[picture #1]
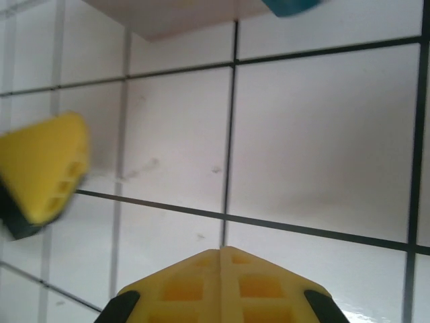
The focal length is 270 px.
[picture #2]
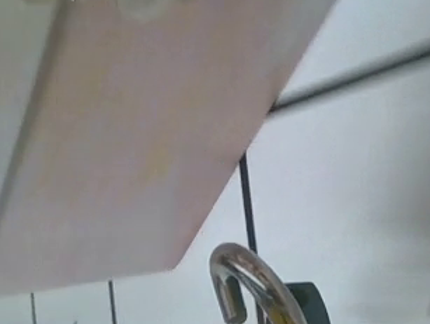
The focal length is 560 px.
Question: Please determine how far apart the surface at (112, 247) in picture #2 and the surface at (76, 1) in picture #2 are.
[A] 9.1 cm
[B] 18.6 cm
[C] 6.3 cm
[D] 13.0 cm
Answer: [A] 9.1 cm

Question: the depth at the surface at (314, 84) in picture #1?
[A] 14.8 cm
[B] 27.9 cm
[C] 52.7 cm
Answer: [A] 14.8 cm

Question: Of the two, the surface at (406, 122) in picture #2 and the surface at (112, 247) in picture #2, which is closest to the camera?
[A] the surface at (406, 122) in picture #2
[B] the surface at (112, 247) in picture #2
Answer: [A] the surface at (406, 122) in picture #2

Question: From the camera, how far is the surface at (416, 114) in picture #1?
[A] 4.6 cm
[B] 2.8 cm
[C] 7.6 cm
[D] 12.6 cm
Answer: [D] 12.6 cm

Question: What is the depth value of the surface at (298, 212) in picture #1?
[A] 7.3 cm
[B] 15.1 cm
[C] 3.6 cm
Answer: [B] 15.1 cm

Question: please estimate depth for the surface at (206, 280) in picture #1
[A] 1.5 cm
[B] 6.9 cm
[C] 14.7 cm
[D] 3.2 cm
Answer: [B] 6.9 cm

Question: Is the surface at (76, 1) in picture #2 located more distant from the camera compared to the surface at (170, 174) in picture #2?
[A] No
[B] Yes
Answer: [A] No

